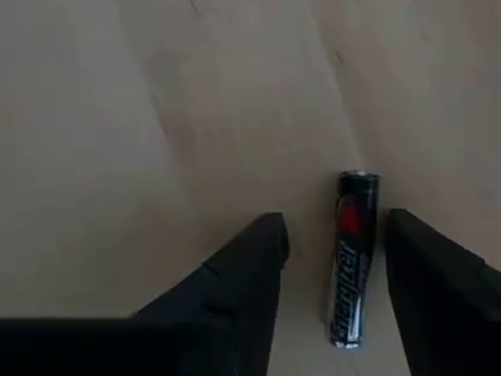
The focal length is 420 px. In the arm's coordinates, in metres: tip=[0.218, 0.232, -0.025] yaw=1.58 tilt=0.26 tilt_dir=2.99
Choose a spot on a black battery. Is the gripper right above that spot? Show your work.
Black battery: pixel (353, 258)
Spot straight below the gripper: (324, 224)
Gap right in the picture ≈ 0.004 m
Gap up in the picture ≈ -0.002 m
Picture right, in the arm's axes = (cos(yaw), sin(yaw)) = (cos(1.58), sin(1.58)) = (-0.009, 1.000)
Picture up, in the arm's axes = (-sin(yaw), cos(yaw)) = (-1.000, -0.009)
Move = gap right × picture right + gap up × picture up = 0.004 × (-0.009, 1.000) + (-0.002) × (-1.000, -0.009) = (0.002, 0.004) m
New position = tip + move = (0.218, 0.232) + (0.002, 0.004) = (0.220, 0.236) m
Length of the move = √(0.002² + 0.004²) = 0.004 m
Lined up (within 0.02 m)? 0.004 < 0.02, so yes
